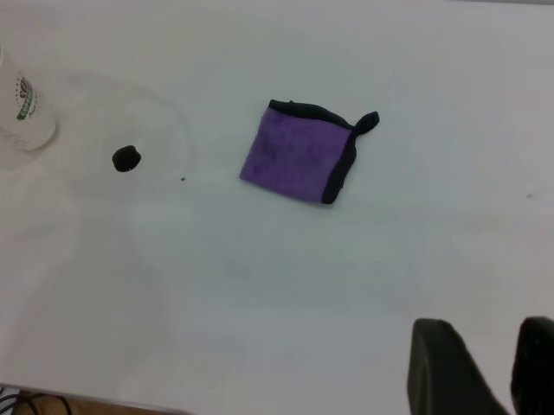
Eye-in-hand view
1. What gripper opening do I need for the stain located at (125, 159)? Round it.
0.03m
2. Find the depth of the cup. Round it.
0.60m
